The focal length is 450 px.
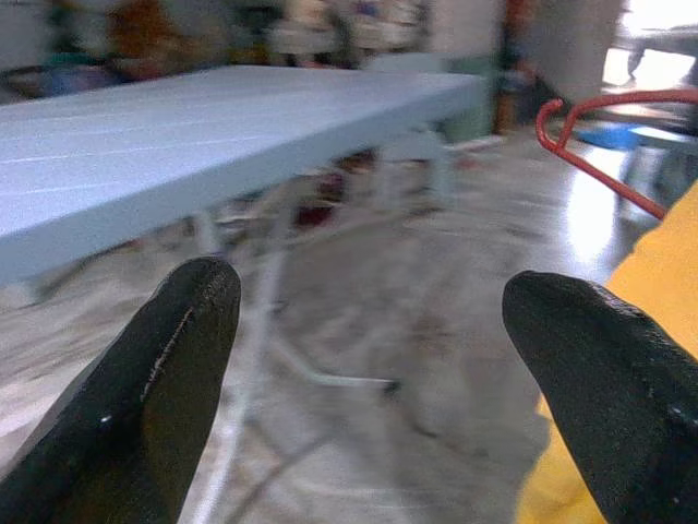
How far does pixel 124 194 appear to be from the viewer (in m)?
0.41

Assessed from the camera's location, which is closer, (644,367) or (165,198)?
(644,367)

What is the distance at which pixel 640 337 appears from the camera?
0.07 meters

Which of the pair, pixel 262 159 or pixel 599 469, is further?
pixel 262 159

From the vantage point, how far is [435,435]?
985mm

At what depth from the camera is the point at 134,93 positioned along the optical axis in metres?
0.91

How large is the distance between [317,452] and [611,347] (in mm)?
993

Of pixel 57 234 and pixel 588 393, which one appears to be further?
pixel 57 234

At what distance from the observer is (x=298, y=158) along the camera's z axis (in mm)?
525

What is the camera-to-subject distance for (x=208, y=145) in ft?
1.71

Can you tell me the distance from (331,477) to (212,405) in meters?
0.93

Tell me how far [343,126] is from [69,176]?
0.31 m

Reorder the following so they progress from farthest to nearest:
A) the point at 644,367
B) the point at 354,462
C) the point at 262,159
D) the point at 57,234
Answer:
the point at 354,462
the point at 262,159
the point at 57,234
the point at 644,367

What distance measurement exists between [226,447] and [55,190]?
0.59 metres

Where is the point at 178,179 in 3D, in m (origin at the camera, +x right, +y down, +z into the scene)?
(-0.172, -0.079, 0.437)

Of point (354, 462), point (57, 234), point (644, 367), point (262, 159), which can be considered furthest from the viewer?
point (354, 462)

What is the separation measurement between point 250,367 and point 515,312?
0.76m

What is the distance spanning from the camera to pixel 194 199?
1.484 feet

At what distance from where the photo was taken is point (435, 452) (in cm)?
94.9

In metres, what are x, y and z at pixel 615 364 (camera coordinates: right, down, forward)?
(0.040, 0.016, 0.067)

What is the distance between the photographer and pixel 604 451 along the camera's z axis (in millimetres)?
70

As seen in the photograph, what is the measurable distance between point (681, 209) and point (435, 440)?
81.5 centimetres

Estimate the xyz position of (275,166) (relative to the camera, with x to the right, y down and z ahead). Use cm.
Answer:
(-8.9, -10.6, 50.6)
